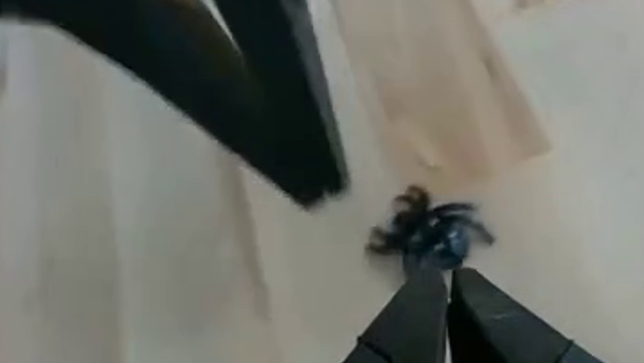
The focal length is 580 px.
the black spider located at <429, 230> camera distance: 153 millimeters
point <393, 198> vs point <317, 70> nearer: Point <317, 70>
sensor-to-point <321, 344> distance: 152 millimeters
